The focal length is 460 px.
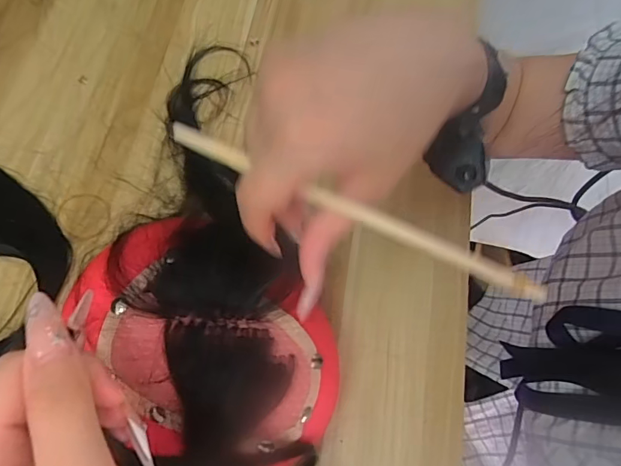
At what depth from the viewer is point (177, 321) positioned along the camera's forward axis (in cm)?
25.1

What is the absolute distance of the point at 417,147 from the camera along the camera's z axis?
0.674 ft

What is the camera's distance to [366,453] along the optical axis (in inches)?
13.20

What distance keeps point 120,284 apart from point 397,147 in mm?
175

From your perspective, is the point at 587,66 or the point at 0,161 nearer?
the point at 587,66

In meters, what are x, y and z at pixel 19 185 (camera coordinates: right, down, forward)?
(-0.277, -0.045, 0.435)

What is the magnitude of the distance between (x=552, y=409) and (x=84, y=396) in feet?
0.957

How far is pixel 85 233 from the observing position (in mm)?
411

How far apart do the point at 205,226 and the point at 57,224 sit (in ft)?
0.663

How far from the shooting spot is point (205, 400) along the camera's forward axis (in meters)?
0.240

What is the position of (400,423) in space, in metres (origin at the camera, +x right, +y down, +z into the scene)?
(0.068, 0.143, 0.344)

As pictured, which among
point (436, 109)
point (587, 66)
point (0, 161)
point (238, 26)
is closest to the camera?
point (436, 109)

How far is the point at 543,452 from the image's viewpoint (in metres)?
0.301

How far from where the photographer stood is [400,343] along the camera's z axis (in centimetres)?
36.3

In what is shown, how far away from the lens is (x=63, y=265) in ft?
1.310

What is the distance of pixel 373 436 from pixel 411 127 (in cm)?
24.1

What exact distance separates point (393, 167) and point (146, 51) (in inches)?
15.64

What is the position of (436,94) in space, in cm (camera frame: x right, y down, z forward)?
(5.5, -6.1, 20.1)

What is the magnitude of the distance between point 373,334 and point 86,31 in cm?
45.4

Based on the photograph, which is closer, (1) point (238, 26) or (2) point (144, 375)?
(2) point (144, 375)

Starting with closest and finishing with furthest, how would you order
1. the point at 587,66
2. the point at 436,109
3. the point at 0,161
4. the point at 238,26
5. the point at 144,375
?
the point at 436,109
the point at 144,375
the point at 587,66
the point at 0,161
the point at 238,26

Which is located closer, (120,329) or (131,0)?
(120,329)

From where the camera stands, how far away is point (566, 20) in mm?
1001
